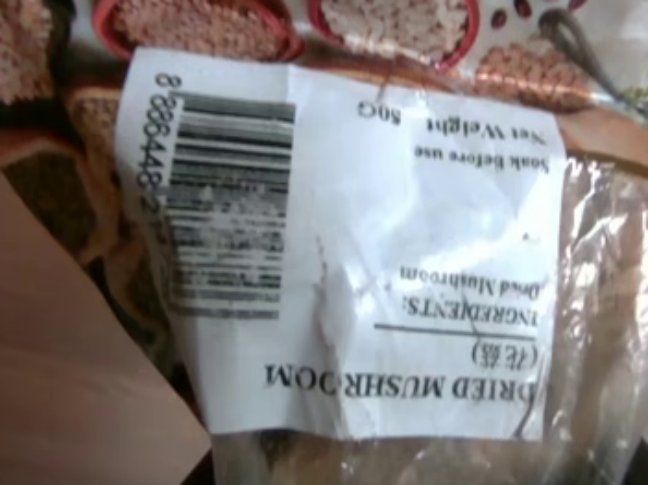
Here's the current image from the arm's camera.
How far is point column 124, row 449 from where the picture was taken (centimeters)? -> Approx. 48.0 centimeters
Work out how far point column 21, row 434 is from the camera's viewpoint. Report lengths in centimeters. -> Approx. 45.9 centimeters
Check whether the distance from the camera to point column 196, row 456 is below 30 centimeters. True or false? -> False
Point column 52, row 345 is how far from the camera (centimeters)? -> Approx. 48.2 centimeters
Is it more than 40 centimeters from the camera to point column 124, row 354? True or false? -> True
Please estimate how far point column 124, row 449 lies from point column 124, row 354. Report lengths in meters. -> Approx. 0.071 meters
